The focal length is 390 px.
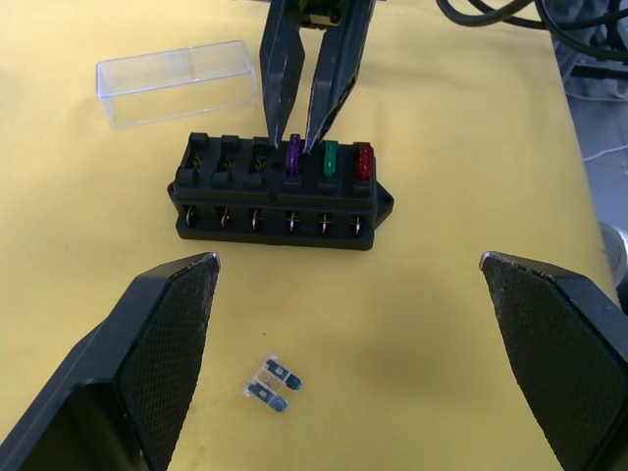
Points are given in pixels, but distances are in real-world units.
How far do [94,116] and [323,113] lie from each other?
6.47 inches

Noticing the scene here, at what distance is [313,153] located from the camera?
7.10 inches

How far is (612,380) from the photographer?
59 mm

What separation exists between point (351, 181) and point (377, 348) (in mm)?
73

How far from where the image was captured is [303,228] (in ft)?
0.598

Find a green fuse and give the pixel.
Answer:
(329,160)

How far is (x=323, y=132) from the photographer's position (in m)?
0.177

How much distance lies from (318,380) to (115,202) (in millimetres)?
142

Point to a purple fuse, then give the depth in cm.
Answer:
[291,155], 17.5 cm

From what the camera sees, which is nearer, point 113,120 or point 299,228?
point 299,228

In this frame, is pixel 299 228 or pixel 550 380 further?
pixel 299 228

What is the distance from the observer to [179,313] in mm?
75

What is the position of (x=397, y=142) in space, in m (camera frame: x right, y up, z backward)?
(0.050, 0.053, -0.227)

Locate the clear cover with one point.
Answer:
(179, 80)

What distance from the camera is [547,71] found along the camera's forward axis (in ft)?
0.896

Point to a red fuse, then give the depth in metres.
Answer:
[363, 160], 0.172 metres

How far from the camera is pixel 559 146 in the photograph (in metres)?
0.229

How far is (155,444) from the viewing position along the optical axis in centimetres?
6.5

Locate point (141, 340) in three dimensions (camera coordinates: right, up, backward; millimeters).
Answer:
(-27, -17, -61)

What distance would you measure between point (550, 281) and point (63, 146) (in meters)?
0.259

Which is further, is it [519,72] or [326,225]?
[519,72]
